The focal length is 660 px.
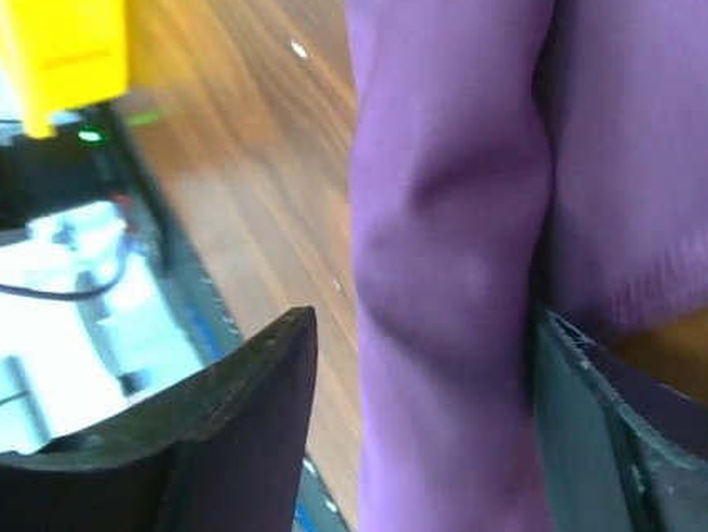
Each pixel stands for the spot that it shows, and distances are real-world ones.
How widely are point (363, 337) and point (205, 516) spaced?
0.238 ft

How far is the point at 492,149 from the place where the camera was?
123 mm

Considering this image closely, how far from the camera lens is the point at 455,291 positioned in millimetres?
131

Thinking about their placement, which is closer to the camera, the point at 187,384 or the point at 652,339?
the point at 187,384

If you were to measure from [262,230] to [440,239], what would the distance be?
19.1 centimetres

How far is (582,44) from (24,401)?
2.523 m

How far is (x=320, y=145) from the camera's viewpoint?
22.7 cm

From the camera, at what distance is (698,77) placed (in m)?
0.101

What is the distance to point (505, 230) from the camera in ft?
0.419

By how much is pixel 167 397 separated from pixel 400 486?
7.9 cm

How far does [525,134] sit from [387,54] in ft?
0.102

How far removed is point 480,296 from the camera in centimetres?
13.0

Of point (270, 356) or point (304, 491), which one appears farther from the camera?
point (304, 491)

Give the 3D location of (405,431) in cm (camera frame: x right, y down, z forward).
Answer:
(1.2, 3.7, 14.9)

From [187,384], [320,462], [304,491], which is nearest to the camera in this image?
[187,384]

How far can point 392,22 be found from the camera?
0.408ft

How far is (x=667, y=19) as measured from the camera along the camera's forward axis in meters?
0.102

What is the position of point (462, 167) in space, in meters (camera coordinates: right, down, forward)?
(0.021, -0.019, 0.124)

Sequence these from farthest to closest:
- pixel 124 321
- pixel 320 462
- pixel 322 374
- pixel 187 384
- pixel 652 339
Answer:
pixel 124 321, pixel 320 462, pixel 322 374, pixel 652 339, pixel 187 384

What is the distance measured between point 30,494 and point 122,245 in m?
0.543

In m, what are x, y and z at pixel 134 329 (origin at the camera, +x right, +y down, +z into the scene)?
(-0.239, 0.069, 0.751)

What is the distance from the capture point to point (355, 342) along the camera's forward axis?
0.262m

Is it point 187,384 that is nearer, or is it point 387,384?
point 187,384
